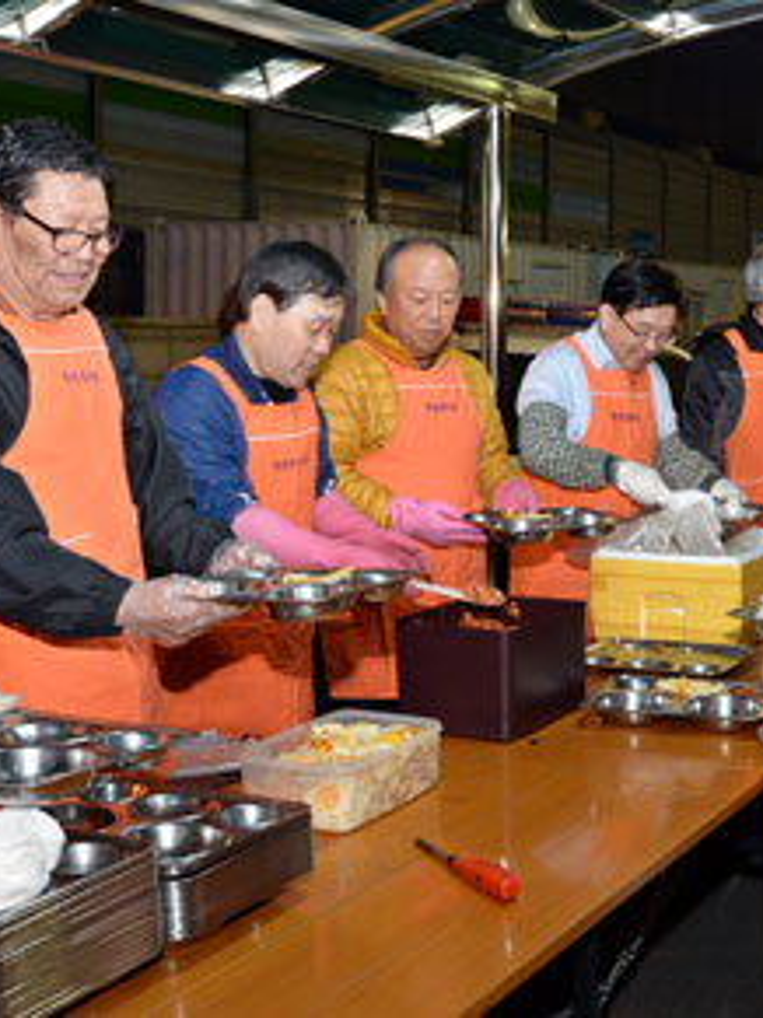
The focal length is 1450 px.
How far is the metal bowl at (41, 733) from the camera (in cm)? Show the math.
Opposite edges: (0, 733), (84, 730)
True size ≈ 11.4 cm
Size in the image = √((84 - 0)² + (733 - 730)²) = 84 px
Depth = focal length × true size / size in the image = 1450 × 11.4 / 84 = 196.8 cm
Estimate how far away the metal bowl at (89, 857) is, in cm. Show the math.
Opposite edges: (61, 854), (121, 857)
True size ≈ 7.1 cm
Size in the image = √((121 - 61)² + (857 - 854)²) = 60 px
Depth = focal length × true size / size in the image = 1450 × 7.1 / 60 = 171.6 cm
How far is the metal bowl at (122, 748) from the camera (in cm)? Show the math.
Opposite edges: (88, 745), (169, 745)
True size ≈ 11.3 cm
Size in the image = 169 - 88 = 81 px
Depth = focal length × true size / size in the image = 1450 × 11.3 / 81 = 202.3 cm
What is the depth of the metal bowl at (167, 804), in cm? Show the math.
Opposite edges: (129, 806), (204, 806)
True size ≈ 10.4 cm
Size in the image = 204 - 129 = 75 px
Depth = focal length × true size / size in the image = 1450 × 10.4 / 75 = 201.1 cm
